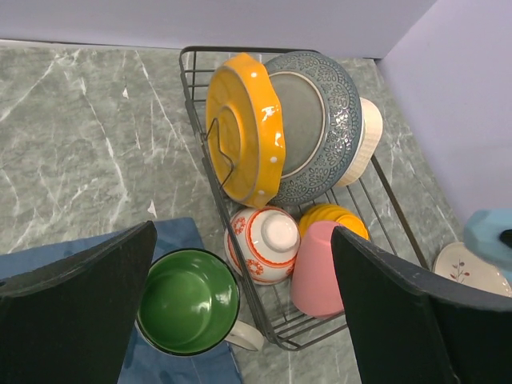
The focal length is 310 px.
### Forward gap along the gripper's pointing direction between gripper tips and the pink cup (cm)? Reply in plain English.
6.9cm or so.

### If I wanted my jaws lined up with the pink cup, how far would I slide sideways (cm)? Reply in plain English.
Should be 7.8cm to the right.

